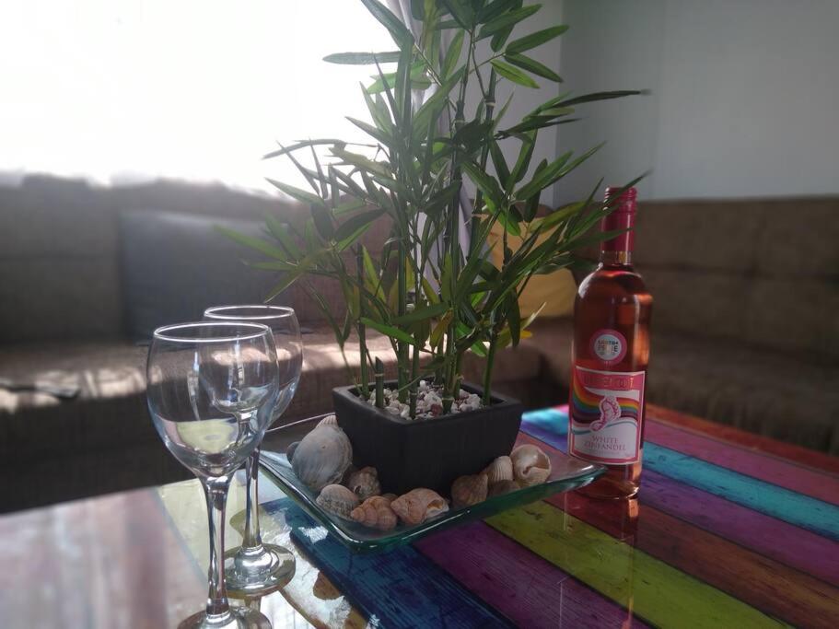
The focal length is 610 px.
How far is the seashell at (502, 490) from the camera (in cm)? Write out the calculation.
Endpoints: (488, 495), (521, 487)
True size: about 3.1 cm
Size in pixels = sqrt((521 - 488)^2 + (495 - 487)^2) = 34 px
Distance from the camera = focal length * true size / size in pixels = 610 * 3.1 / 34 = 55.6 cm
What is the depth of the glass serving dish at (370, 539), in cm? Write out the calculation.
Endpoints: (280, 491), (602, 469)
True size: about 28.5 cm
Size in pixels = sqrt((602 - 280)^2 + (491 - 469)^2) = 323 px
Distance from the camera = focal length * true size / size in pixels = 610 * 28.5 / 323 = 53.8 cm
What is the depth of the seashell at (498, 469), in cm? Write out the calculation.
Endpoints: (484, 470), (513, 470)
True size: about 2.7 cm
Size in pixels = 513 - 484 = 29 px
Distance from the camera = focal length * true size / size in pixels = 610 * 2.7 / 29 = 56.8 cm
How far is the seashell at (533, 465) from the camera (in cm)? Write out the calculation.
Endpoints: (529, 443), (529, 486)
True size: about 4.1 cm
Size in pixels = 486 - 443 = 43 px
Distance from the camera = focal length * true size / size in pixels = 610 * 4.1 / 43 = 58.2 cm
